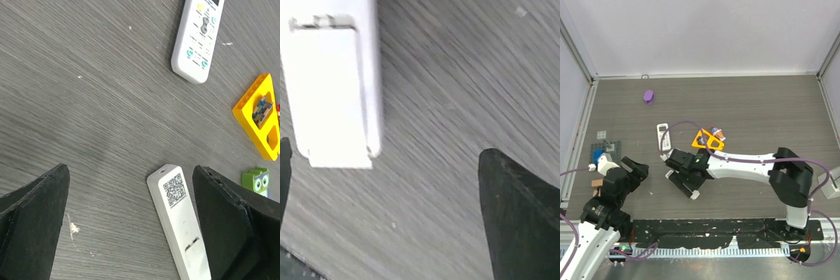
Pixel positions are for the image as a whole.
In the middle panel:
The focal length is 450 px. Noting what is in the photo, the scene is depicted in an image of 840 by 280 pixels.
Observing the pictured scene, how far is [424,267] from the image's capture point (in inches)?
10.01

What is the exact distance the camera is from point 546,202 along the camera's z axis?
0.321 ft

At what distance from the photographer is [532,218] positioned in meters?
0.097

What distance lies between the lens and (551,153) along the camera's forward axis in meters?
0.211

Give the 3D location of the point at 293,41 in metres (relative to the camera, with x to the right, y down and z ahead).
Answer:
(-0.046, -0.036, 0.157)

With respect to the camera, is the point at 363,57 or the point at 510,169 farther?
the point at 363,57

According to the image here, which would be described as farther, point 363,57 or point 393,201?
point 393,201

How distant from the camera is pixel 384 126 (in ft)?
0.664

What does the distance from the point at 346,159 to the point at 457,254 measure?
3.80 inches

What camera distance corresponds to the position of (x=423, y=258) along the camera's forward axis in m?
0.250

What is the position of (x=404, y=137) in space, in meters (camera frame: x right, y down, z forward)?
(-0.008, -0.001, 0.206)

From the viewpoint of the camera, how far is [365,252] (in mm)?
247

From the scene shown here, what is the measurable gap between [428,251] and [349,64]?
0.414ft

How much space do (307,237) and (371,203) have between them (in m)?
0.044

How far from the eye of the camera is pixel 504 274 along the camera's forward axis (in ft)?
0.395

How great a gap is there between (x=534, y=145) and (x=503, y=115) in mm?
23

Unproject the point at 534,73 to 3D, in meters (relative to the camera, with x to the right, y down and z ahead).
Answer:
(0.048, -0.028, 0.188)

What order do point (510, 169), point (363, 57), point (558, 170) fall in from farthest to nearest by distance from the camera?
point (558, 170) → point (363, 57) → point (510, 169)

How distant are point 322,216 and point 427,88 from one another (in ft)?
0.302

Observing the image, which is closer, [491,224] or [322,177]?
[491,224]

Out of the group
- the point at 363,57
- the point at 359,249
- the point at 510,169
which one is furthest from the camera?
the point at 359,249

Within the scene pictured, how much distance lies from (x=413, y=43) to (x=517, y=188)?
92mm

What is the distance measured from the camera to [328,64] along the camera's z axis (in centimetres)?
16.2
